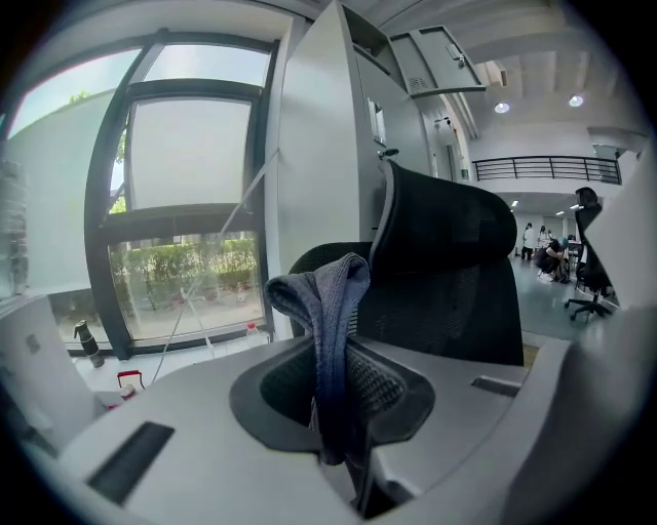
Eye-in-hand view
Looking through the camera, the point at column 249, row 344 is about 0.604 m away.
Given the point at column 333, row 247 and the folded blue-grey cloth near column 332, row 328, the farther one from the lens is the point at column 333, row 247.
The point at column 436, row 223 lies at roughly 0.201 m from the camera.
